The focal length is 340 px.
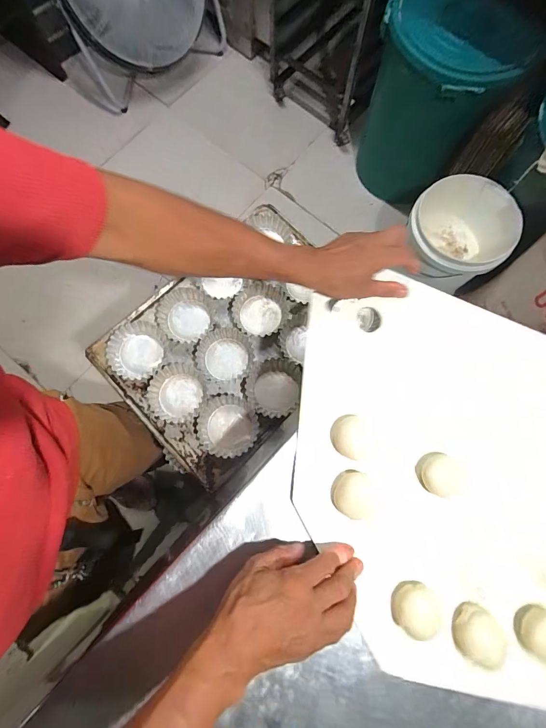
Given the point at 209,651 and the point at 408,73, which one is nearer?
the point at 209,651

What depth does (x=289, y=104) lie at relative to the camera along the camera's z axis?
4.898 feet

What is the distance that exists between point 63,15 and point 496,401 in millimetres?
1934

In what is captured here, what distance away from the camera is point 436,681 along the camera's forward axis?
35.6 cm

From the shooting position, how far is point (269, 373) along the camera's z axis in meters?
0.598

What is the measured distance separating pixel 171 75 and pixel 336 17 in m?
0.806

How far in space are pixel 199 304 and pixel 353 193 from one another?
114.4 centimetres

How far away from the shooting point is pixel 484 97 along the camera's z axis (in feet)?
3.228

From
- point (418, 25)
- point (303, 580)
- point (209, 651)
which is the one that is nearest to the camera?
point (209, 651)

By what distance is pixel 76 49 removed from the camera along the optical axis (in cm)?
137.5

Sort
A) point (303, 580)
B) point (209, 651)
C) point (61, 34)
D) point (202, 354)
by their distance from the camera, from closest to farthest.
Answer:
point (209, 651)
point (303, 580)
point (202, 354)
point (61, 34)

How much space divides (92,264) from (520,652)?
4.830 ft

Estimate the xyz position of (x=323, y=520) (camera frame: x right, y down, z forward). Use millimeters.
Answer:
(71, 220, 476)

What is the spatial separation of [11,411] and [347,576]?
1.150 feet

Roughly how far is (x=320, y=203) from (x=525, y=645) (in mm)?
1491

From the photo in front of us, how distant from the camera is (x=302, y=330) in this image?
618 mm

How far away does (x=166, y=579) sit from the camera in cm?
37.5

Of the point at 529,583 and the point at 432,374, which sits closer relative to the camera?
the point at 529,583

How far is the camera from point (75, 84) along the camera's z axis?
1.501 meters

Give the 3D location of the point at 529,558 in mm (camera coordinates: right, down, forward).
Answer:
(308, 233, 408)

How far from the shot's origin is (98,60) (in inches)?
53.26

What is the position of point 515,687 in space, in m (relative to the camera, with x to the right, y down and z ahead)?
(0.250, 0.333, 0.349)

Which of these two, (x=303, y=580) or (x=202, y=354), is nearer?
(x=303, y=580)
